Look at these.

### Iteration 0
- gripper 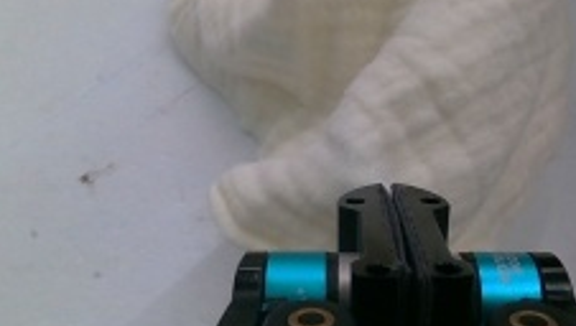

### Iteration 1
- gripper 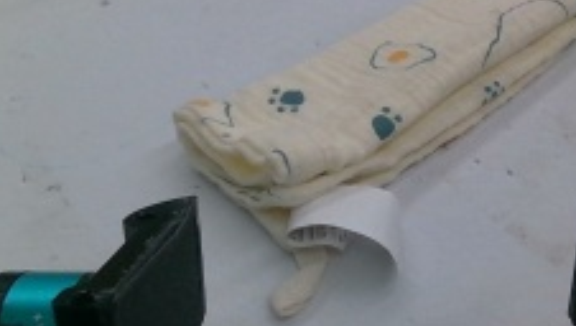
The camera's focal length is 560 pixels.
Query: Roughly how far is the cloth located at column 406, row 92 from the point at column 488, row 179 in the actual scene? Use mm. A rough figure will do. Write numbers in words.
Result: fifty millimetres
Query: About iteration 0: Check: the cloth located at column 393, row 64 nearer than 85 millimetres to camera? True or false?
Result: false
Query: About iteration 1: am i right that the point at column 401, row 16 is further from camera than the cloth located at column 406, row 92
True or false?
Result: true
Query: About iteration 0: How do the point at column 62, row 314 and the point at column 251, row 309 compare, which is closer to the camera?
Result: the point at column 251, row 309
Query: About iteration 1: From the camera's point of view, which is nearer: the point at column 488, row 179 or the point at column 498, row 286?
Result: the point at column 498, row 286
